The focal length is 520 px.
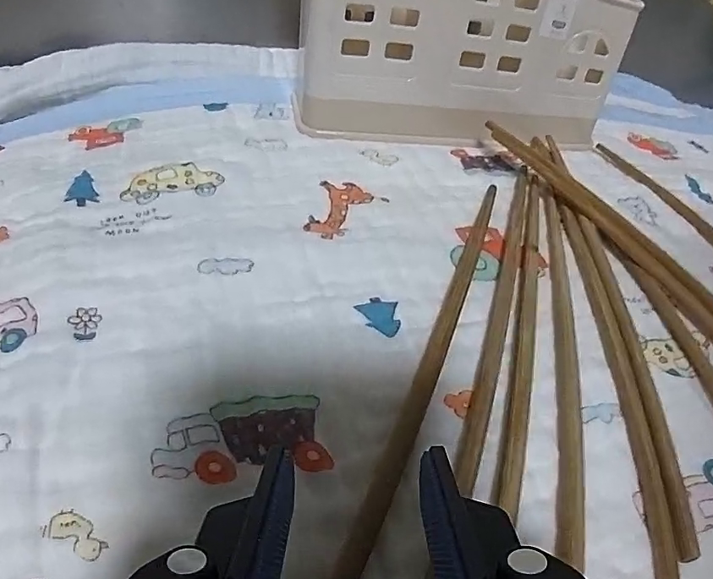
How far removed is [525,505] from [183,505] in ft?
0.333

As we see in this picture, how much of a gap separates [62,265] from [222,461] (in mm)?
113

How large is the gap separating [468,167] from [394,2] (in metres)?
0.096

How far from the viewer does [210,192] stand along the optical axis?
0.233 meters

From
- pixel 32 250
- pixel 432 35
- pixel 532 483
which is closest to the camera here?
pixel 532 483

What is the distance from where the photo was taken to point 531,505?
14.3cm

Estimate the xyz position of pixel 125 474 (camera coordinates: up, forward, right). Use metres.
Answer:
(-0.054, 0.136, -0.068)

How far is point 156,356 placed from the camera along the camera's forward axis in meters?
0.167

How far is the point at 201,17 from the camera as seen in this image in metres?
0.306

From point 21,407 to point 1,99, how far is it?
0.238 m

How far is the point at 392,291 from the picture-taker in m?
0.200

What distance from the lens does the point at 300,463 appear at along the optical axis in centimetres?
14.6

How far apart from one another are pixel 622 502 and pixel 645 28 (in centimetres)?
44.3

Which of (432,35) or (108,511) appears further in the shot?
(432,35)

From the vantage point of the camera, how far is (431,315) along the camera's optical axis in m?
0.193

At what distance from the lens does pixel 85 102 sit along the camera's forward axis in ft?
0.936

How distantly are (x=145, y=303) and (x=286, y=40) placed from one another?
239mm

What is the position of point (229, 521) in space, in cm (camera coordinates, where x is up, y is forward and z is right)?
(-4.2, 8.6, -2.3)

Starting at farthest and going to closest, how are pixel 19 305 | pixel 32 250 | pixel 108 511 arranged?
pixel 32 250
pixel 19 305
pixel 108 511

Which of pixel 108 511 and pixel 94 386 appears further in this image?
pixel 94 386

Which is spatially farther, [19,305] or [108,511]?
[19,305]

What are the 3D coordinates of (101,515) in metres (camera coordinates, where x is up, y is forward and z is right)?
(-0.063, 0.126, -0.073)

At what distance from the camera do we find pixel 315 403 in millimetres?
161
